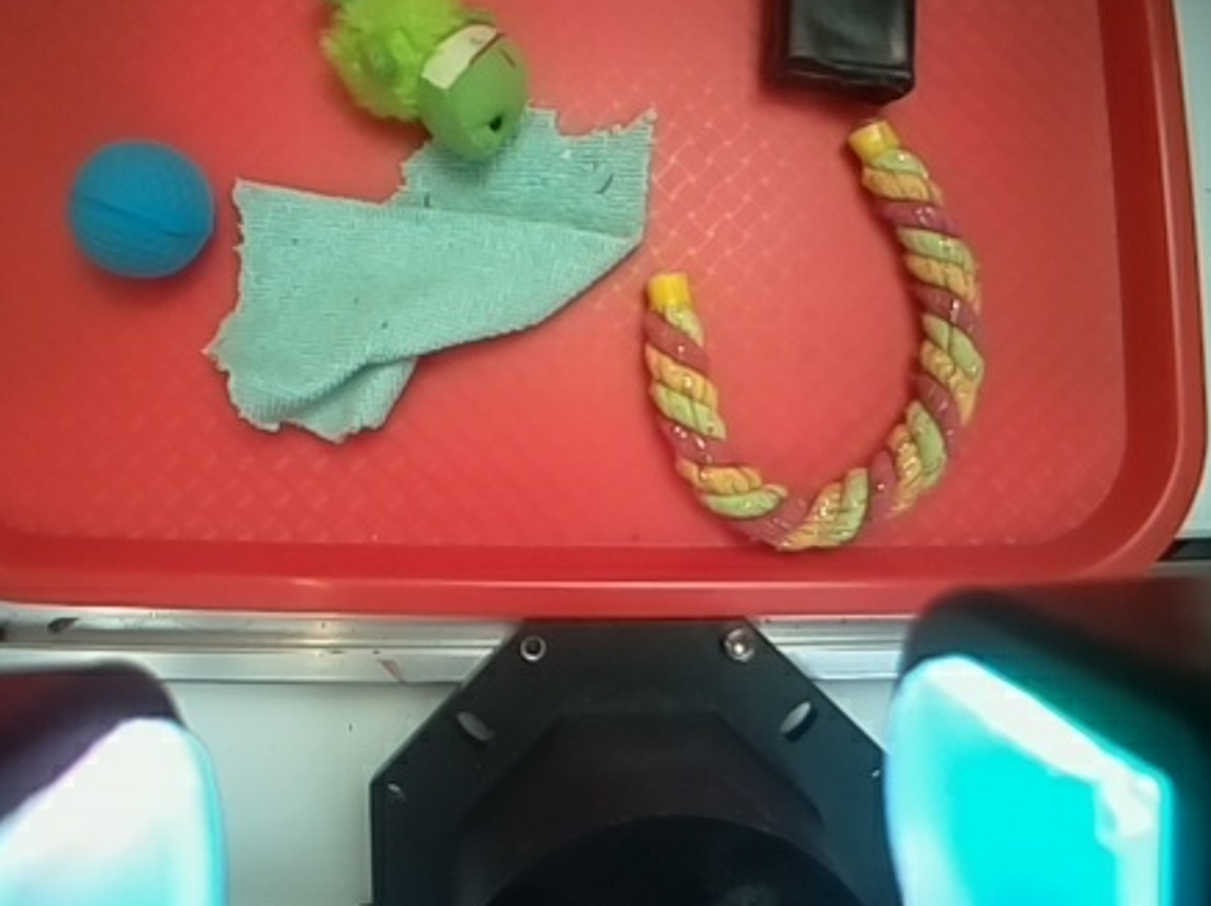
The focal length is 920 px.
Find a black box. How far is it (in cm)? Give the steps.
Location: (843, 9)
Edges: (769, 10), (916, 17)
Span in pixels = sqrt((916 - 769)^2 + (17 - 10)^2) = 147 px
Real span ≈ 4.3 cm
Depth = focal length * real span / span in pixels = 920 * 4.3 / 147 = 26.9 cm
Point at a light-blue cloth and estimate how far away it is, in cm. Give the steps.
Location: (436, 267)
Edges: (218, 332), (646, 218)
Span in pixels = sqrt((646 - 218)^2 + (332 - 218)^2) = 443 px
Real span ≈ 13.1 cm
Depth = focal length * real span / span in pixels = 920 * 13.1 / 443 = 27.2 cm
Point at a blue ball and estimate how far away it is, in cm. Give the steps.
Location: (145, 209)
Edges: (67, 210), (214, 210)
Span in pixels = 214 - 67 = 147 px
Real span ≈ 3.9 cm
Depth = focal length * real span / span in pixels = 920 * 3.9 / 147 = 24.4 cm
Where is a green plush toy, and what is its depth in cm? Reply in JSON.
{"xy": [419, 54], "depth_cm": 24.8}
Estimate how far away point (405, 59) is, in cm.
24.8
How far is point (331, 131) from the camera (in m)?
0.278
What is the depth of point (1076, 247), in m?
0.280
